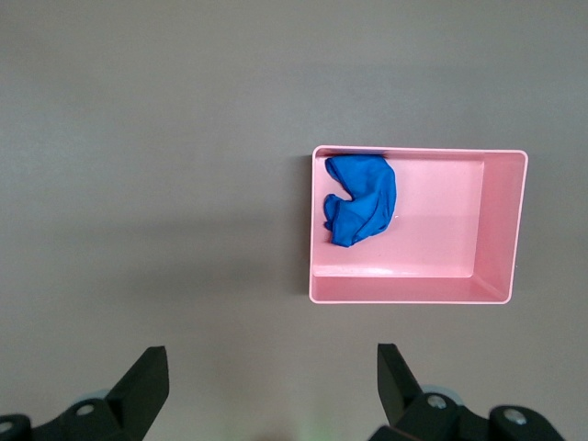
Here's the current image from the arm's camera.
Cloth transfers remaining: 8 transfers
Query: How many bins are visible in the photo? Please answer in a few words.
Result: One bin
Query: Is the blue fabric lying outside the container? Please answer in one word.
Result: No
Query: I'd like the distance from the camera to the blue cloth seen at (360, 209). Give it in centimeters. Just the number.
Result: 58.5
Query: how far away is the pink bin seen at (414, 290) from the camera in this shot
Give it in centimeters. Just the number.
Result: 60.4
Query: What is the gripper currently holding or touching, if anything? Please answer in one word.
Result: Nothing
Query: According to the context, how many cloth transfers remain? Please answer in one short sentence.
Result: There are 8 cloth transfers remaining.
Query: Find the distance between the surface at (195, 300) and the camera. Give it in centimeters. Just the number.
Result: 65.8
